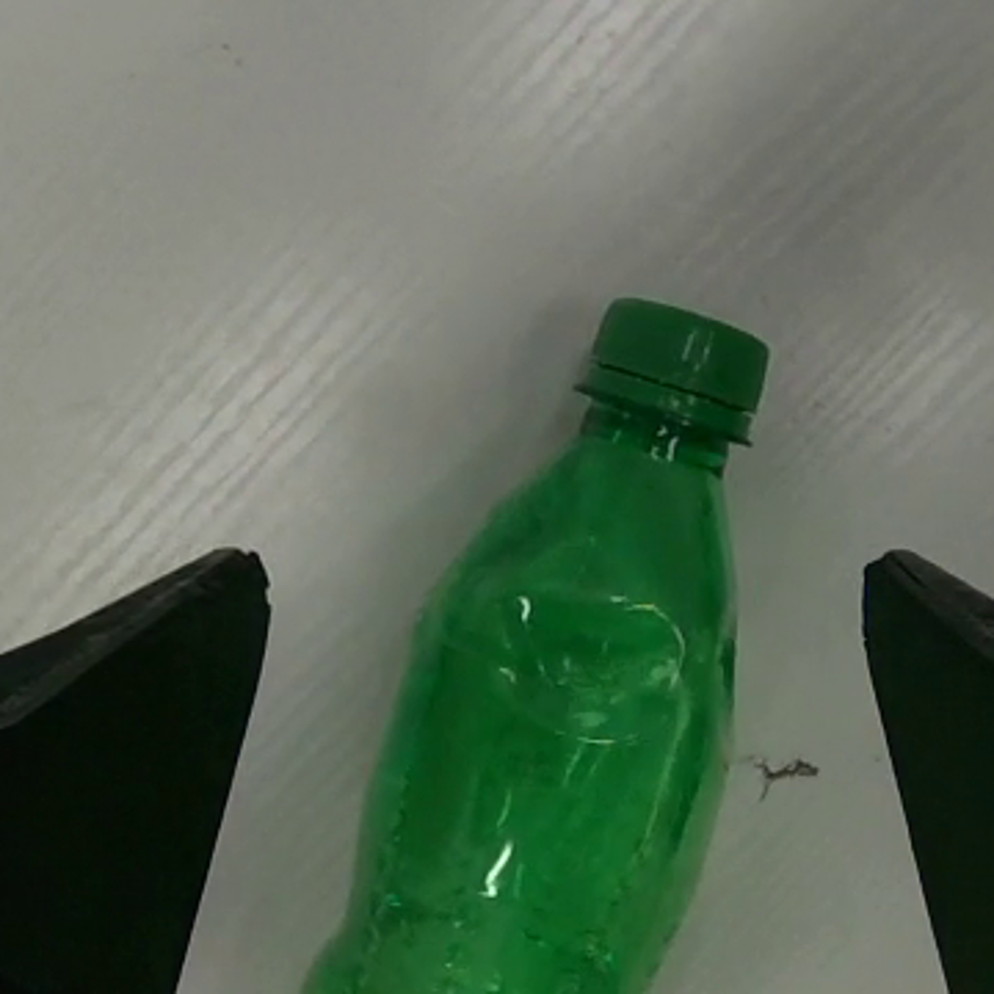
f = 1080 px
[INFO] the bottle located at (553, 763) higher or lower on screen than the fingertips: lower
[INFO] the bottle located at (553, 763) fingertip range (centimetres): 4.0
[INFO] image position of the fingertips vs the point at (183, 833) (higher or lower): higher
